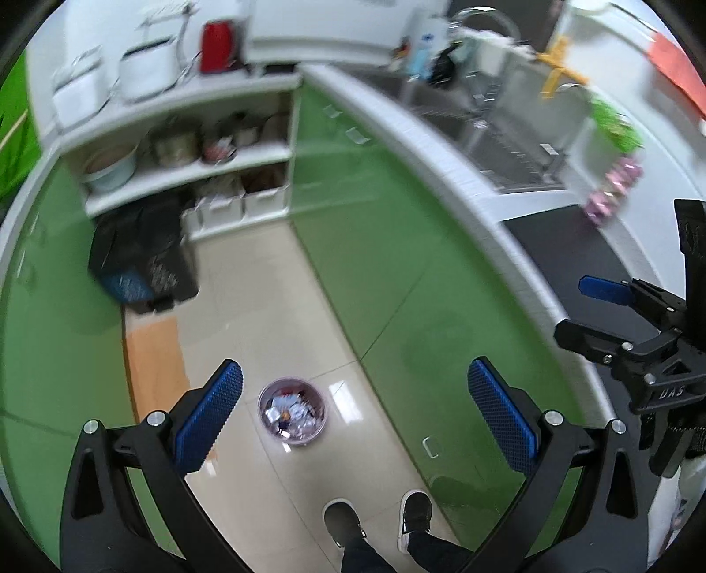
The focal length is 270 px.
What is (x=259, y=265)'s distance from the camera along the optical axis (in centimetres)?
120.2

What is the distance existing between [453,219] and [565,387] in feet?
0.990

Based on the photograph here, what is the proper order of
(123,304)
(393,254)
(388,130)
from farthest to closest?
(123,304)
(393,254)
(388,130)

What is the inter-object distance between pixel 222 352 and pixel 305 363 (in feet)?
1.088

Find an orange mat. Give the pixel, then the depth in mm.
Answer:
[155,362], 854 mm

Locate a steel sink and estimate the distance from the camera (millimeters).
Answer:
(486, 128), 631 millimeters

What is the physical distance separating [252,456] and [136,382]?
0.560m

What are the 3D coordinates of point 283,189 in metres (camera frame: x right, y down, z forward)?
(-0.321, -0.447, 1.182)

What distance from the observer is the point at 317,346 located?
41.27 inches

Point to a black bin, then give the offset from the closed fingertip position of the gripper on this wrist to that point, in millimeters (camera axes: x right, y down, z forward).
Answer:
(146, 260), offset (-708, -121, 603)

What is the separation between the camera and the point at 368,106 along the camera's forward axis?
0.488 m

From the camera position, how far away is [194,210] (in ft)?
3.315

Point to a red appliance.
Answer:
(219, 46)

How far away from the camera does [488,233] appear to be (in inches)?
13.16

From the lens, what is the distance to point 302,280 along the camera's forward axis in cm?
120.1

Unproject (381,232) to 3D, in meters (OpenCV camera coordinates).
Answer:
(0.066, -0.121, 0.608)

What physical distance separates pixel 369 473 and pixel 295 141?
1280 millimetres

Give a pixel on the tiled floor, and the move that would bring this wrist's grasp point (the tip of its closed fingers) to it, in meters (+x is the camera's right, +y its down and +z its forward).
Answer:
[274, 309], offset (-0.327, 0.063, 0.971)

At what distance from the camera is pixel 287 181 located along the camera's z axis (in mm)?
1169

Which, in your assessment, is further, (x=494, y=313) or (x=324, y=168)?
(x=324, y=168)

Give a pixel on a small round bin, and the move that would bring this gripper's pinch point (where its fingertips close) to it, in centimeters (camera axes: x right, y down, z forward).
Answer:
(265,423), offset (-26.6, 38.9, 59.4)

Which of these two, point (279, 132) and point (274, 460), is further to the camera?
point (279, 132)

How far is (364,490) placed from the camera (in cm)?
76.6
